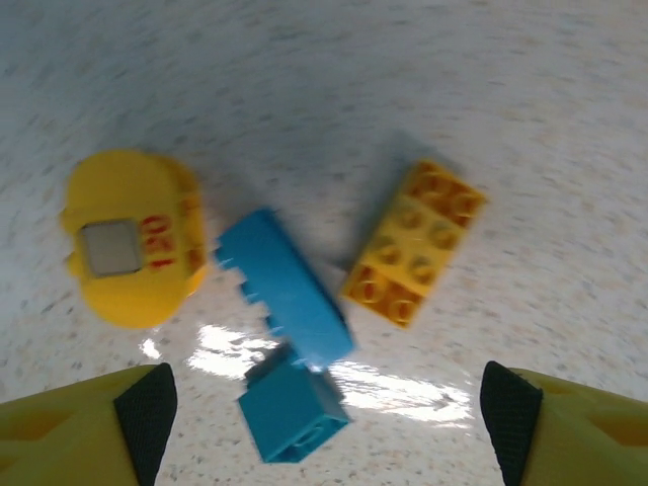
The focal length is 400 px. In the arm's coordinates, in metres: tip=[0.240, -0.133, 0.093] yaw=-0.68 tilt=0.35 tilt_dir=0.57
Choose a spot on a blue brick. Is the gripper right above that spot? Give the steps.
Blue brick: pixel (307, 318)
Going straight down, the gripper lands at: (314, 317)
Error right in the image ≈ -0.002 m
Error up in the image ≈ 0.000 m
Image right, in the arm's axes = (cos(yaw), sin(yaw)) = (cos(-0.68), sin(-0.68)) = (0.778, -0.629)
Image up, in the arm's axes = (-sin(yaw), cos(yaw)) = (0.629, 0.778)
Move = error right × image right + error up × image up = -0.002 × (0.778, -0.629) + 0.000 × (0.629, 0.778) = (-0.002, 0.001) m
Target = tip + move = (0.240, -0.133) + (-0.002, 0.001) = (0.238, -0.132) m
Length of the move = √((-0.002)² + 0.001²) = 0.002 m
Lined up (within 0.02 m)? 0.002 < 0.02, so yes
